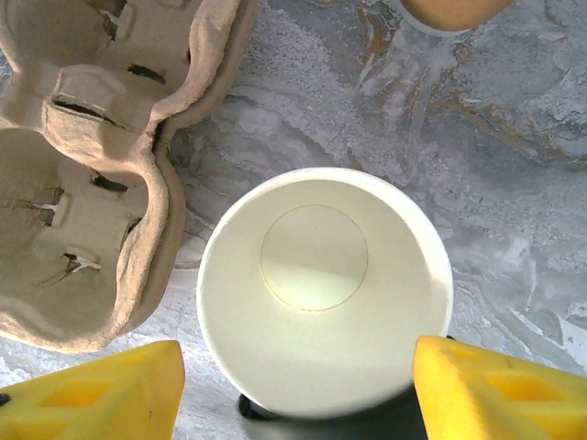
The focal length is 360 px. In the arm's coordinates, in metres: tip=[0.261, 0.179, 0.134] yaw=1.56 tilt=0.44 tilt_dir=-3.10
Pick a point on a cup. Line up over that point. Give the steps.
Cup: at (325, 277)
Spot straight below the gripper: (301, 284)
Offset right in the image ≈ 0.013 m
Offset up in the image ≈ 0.003 m
Image right, in the arm's axes = (cos(yaw), sin(yaw)) = (cos(1.56), sin(1.56)) = (0.011, 1.000)
Image up, in the arm's axes = (-sin(yaw), cos(yaw)) = (-1.000, 0.011)
Move = offset right · image right + offset up · image up = 0.013 · (0.011, 1.000) + 0.003 · (-1.000, 0.011) = (-0.003, 0.013) m
Target = tip + move = (0.261, 0.179) + (-0.003, 0.013) = (0.258, 0.192) m
Distance to move = √((-0.003)² + 0.013²) = 0.013 m
Lined up already (within 0.02 m)? 0.013 < 0.02, so yes
